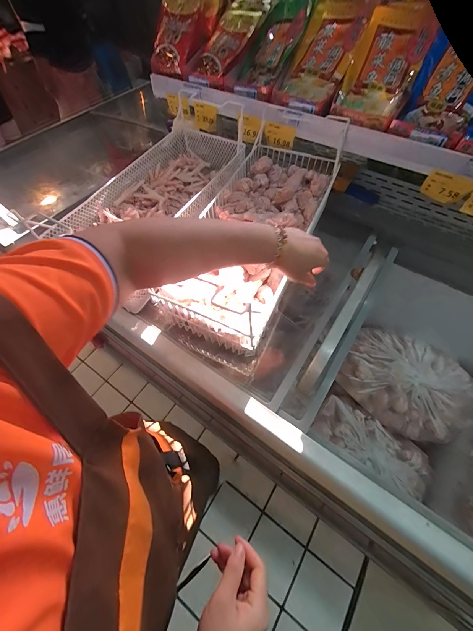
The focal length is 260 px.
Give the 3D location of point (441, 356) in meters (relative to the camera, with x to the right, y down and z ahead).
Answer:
(0.766, 0.149, 1.034)

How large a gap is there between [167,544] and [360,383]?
2.922 ft

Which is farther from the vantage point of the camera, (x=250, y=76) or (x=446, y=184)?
(x=250, y=76)

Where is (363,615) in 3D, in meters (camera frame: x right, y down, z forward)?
(0.510, 1.215, 1.141)

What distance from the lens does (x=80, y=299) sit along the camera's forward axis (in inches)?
9.40

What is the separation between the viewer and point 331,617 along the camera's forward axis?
1.001 metres

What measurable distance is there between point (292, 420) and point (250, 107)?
2.934ft

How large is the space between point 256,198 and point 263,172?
0.095 meters

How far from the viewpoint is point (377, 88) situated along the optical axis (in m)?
0.692

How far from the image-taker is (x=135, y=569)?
0.242 meters

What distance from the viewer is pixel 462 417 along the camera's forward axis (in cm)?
100.3

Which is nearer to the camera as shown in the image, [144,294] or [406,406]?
[144,294]

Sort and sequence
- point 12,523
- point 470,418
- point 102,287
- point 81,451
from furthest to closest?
point 470,418 → point 102,287 → point 81,451 → point 12,523

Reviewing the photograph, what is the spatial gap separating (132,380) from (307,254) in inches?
51.76

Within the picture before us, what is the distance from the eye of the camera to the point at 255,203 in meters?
0.755

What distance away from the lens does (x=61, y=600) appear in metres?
0.173

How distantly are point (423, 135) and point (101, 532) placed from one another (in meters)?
0.936

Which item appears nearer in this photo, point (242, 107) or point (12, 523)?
point (12, 523)

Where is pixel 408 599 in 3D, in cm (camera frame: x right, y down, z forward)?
(67.3, 111.7, 111.5)

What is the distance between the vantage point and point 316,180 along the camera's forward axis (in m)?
0.768

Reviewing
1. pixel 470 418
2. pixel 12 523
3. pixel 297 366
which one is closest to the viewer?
pixel 12 523

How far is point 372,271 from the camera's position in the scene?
2.424 feet

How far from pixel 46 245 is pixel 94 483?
218 mm
